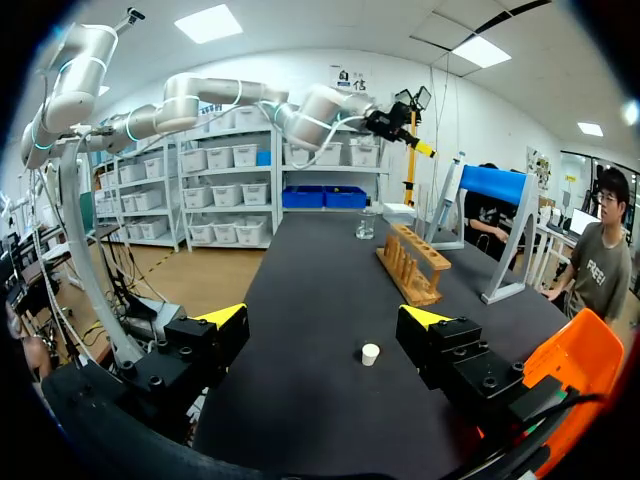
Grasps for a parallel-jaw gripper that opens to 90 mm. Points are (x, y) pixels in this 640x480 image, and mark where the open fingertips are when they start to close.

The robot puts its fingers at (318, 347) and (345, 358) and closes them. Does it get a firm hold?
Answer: No

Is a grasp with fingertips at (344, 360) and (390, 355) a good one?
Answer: Yes

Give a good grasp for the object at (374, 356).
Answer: [[352, 356], [383, 362]]

